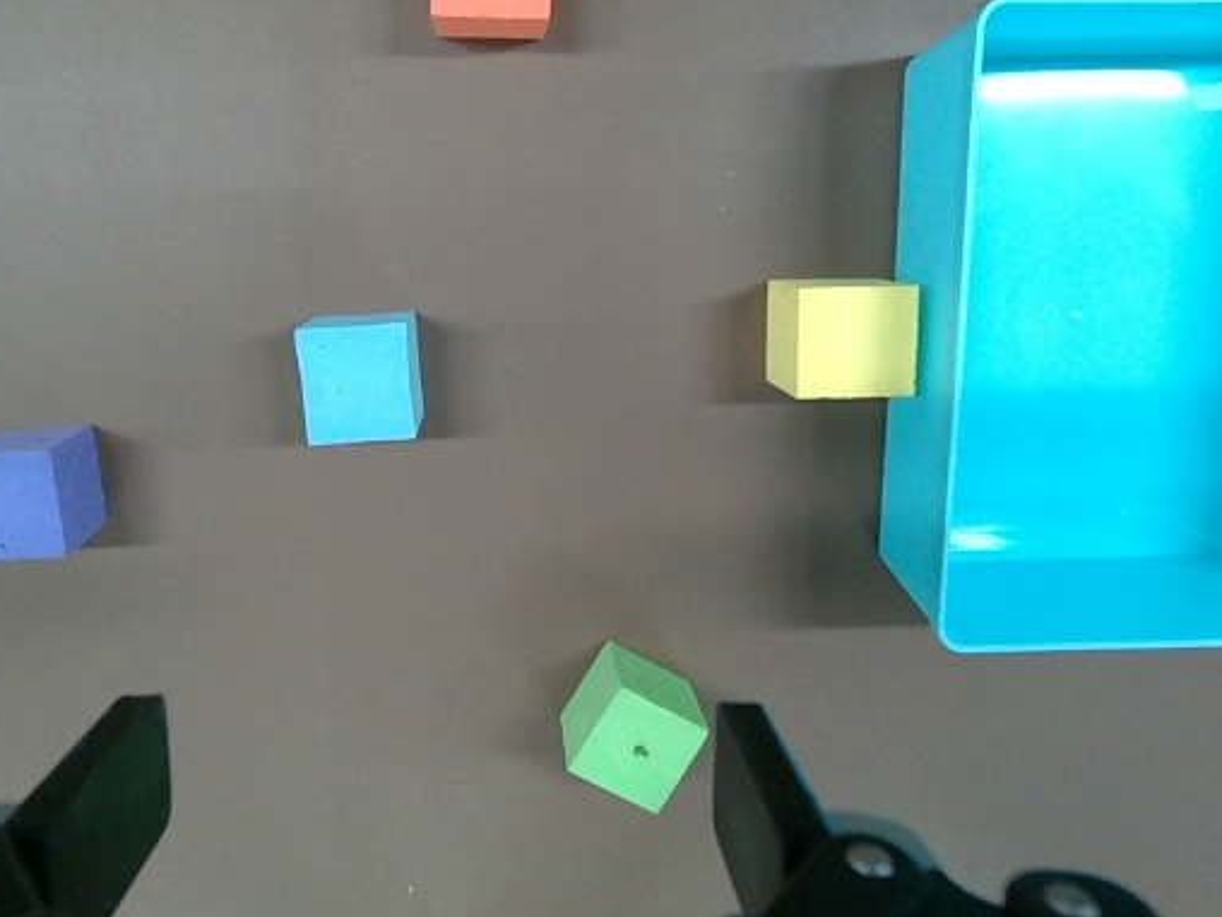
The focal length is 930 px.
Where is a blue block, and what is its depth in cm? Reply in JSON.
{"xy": [20, 494], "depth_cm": 49.8}
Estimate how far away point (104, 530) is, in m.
0.565
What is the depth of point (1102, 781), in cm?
60.8
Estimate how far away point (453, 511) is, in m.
0.567
